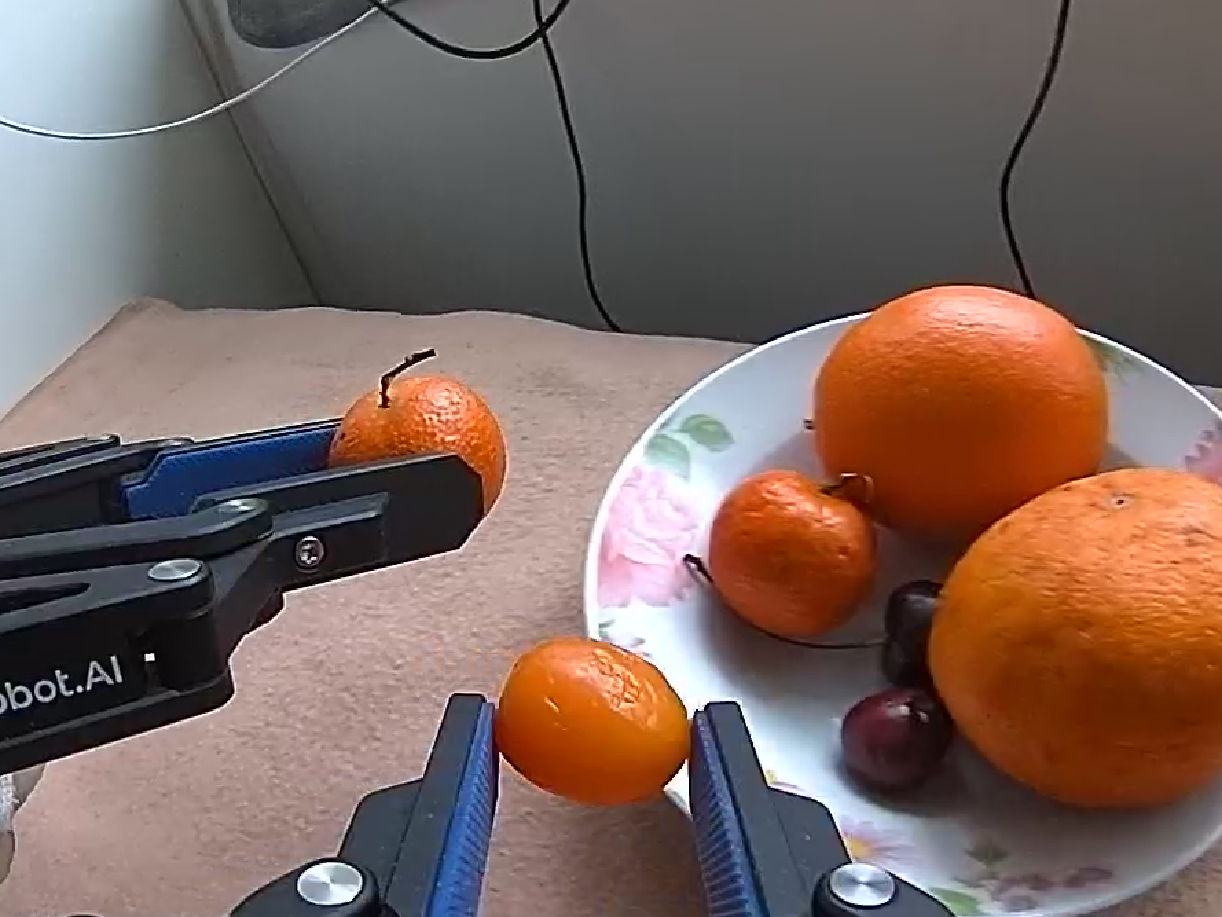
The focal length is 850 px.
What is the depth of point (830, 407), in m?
0.197
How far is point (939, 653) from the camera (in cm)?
15.0
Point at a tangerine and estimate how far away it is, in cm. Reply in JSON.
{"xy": [589, 718], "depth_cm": 11.2}
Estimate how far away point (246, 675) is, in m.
0.243
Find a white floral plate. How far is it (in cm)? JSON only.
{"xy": [1001, 854], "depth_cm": 13.6}
